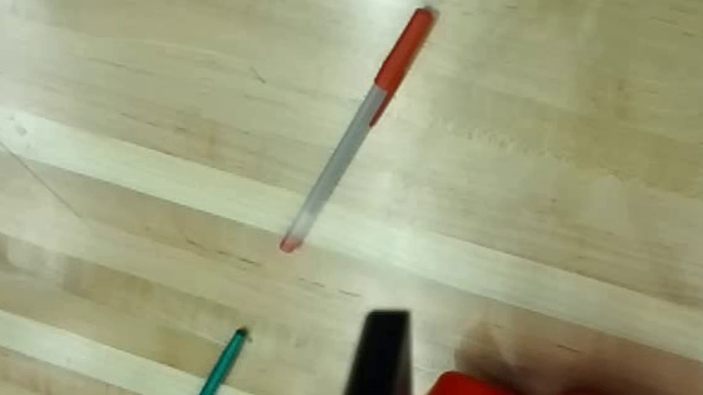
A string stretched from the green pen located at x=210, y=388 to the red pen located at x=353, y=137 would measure 18.6 centimeters.
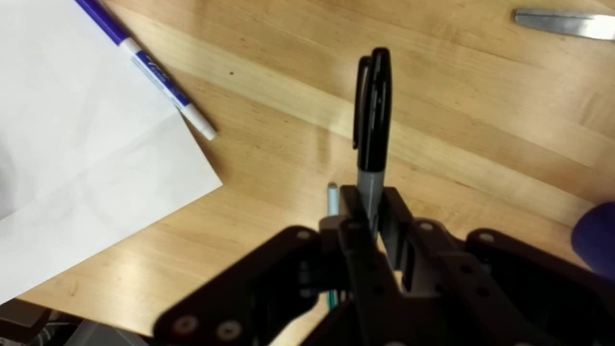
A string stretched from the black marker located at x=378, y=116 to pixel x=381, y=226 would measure 5.2 centimeters.
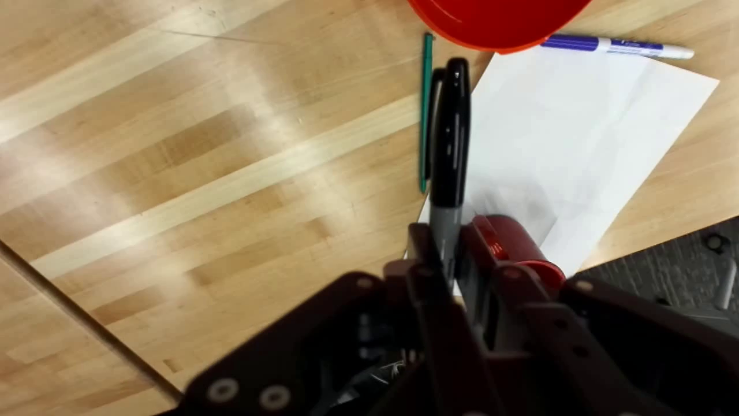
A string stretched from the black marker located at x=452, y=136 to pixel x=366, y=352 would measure 7.7 centimeters.
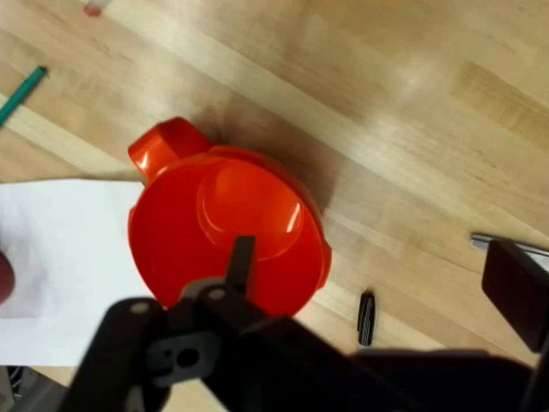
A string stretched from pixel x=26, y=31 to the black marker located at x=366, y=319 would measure 37.1 centimeters.
